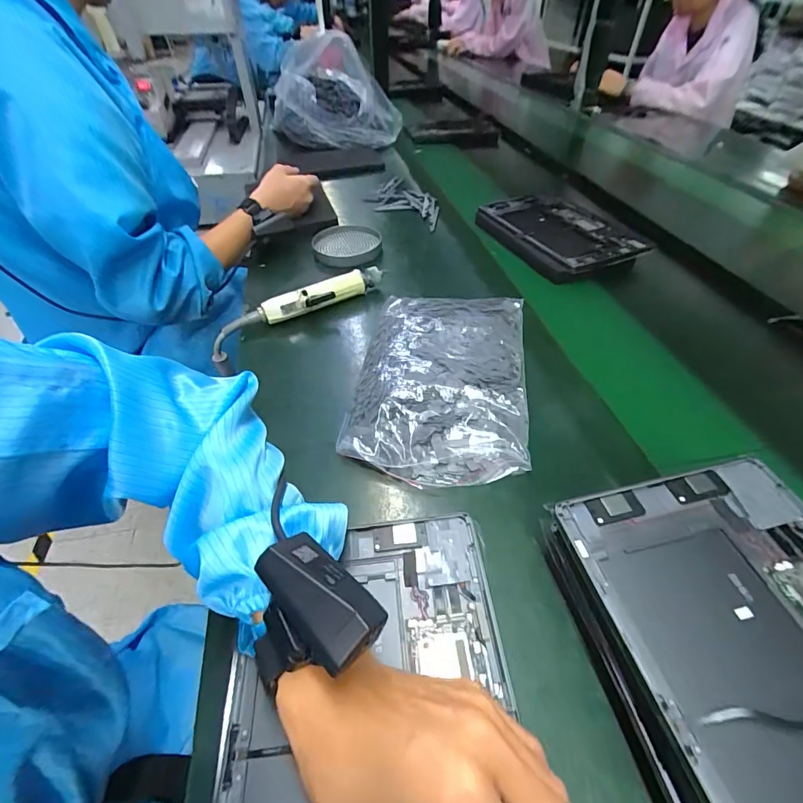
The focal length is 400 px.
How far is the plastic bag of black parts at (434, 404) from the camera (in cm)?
45.3
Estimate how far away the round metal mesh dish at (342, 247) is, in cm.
68.8
